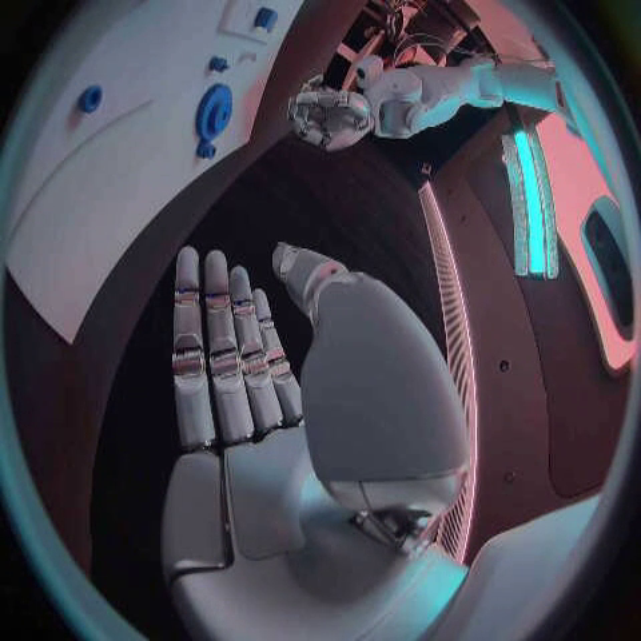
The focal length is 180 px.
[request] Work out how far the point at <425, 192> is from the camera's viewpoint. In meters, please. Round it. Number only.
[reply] 2.1
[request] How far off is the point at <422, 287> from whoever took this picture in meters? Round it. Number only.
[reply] 1.3
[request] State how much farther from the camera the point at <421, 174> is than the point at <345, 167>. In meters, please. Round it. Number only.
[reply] 0.7
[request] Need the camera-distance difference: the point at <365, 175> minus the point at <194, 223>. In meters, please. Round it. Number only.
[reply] 1.1
